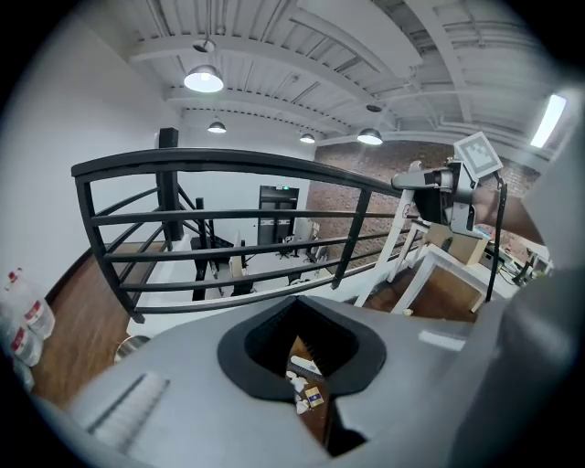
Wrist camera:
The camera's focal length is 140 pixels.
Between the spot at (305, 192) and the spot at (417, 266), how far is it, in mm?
5743 millimetres.
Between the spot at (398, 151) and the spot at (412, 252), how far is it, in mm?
2767 millimetres.
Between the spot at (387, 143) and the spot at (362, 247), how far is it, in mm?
3176 millimetres.
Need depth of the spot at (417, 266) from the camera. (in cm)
172 centimetres.
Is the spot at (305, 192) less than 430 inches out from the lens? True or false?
True.
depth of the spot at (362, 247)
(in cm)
413 centimetres.
